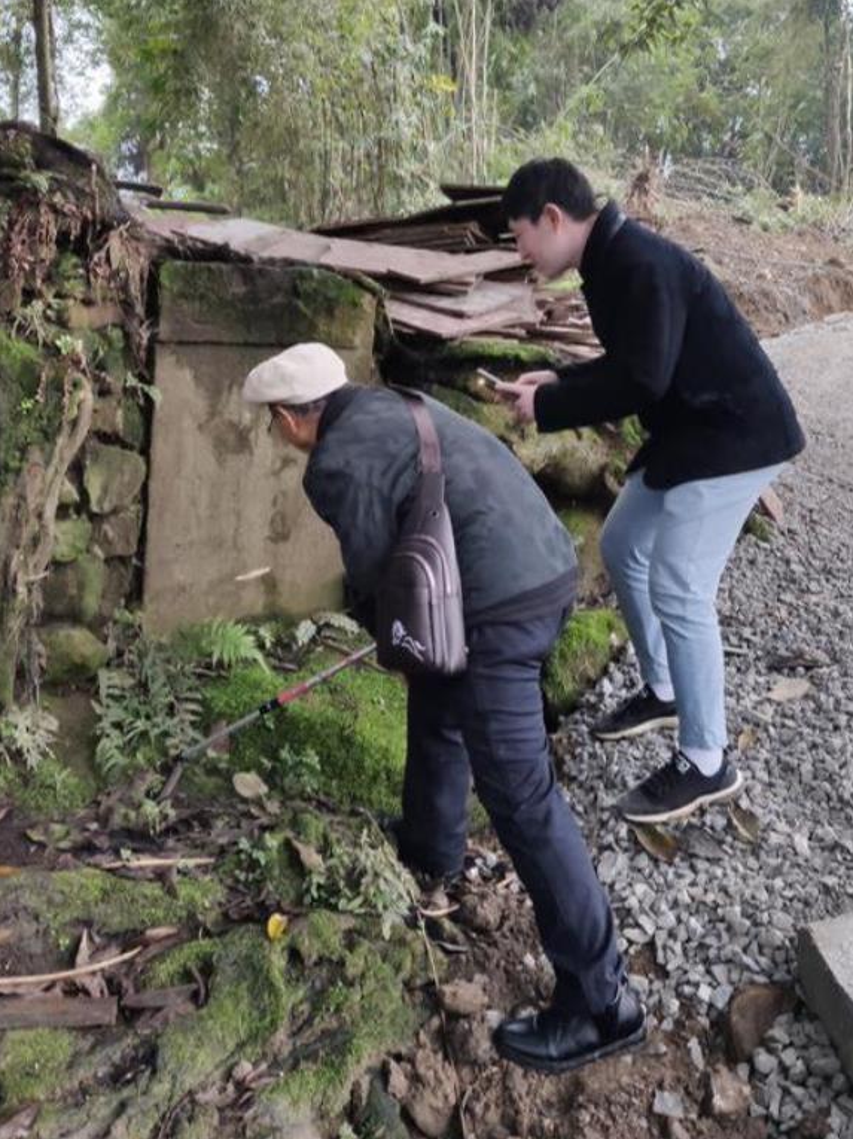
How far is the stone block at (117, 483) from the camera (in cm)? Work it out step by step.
Edges: (104, 444), (104, 515)
Real size ≈ 28.4 cm
Size in the image = 515 - 444 = 71 px
Focal length ≈ 960 px
Depth = focal length * real size / size in the image = 960 * 28.4 / 71 = 384.0 cm
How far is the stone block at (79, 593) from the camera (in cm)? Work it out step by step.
Edges: (86, 554), (86, 624)
Real size ≈ 26.9 cm
Size in the image = 624 - 554 = 70 px
Depth = focal length * real size / size in the image = 960 * 26.9 / 70 = 368.9 cm
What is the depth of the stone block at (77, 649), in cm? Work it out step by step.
Edges: (41, 653), (108, 653)
Real size ≈ 25.1 cm
Size in the image = 108 - 41 = 67 px
Depth = focal length * real size / size in the image = 960 * 25.1 / 67 = 359.6 cm
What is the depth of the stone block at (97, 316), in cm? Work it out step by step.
Edges: (65, 316), (123, 318)
Real size ≈ 22.9 cm
Size in the image = sqrt((123 - 65)^2 + (318 - 316)^2) = 58 px
Depth = focal length * real size / size in the image = 960 * 22.9 / 58 = 379.0 cm
